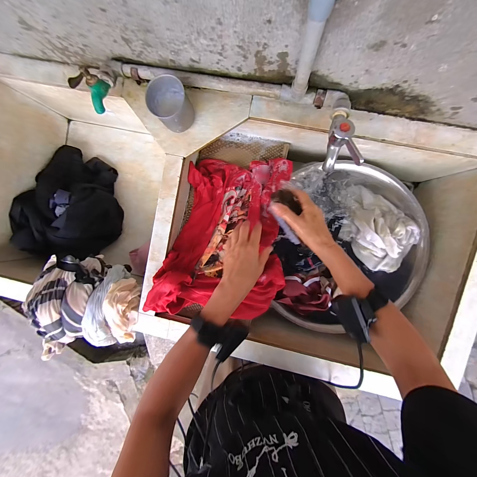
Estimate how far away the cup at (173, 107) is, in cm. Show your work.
Edges: (156, 77), (182, 132)
True size ≈ 11.7 cm
Size in pixels = √((182 − 156)² + (132 − 77)²) = 61 px
Focal length ≈ 210 px
Distance = focal length × true size ÷ size in pixels = 210 × 11.7 ÷ 61 = 40.3 cm
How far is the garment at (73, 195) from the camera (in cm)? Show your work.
Edges: (8, 215), (124, 215)
True size ≈ 34.4 cm
Size in pixels = 124 − 8 = 116 px
Distance = focal length × true size ÷ size in pixels = 210 × 34.4 ÷ 116 = 62.3 cm
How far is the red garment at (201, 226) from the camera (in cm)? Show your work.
Edges: (230, 163), (231, 318)
True size ≈ 33.7 cm
Size in pixels = √((231 − 230)² + (318 − 163)²) = 155 px
Distance = focal length × true size ÷ size in pixels = 210 × 33.7 ÷ 155 = 45.7 cm
